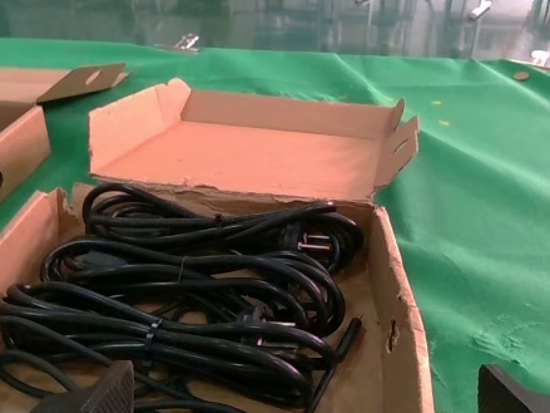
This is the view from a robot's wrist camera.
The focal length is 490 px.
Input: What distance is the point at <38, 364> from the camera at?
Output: 26.6 cm
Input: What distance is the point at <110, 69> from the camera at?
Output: 57.4 cm
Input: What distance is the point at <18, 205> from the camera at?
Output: 41.6 cm
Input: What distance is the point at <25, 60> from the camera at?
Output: 70.6 cm
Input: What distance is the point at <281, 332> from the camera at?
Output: 25.8 cm
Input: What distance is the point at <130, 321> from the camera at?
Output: 28.2 cm
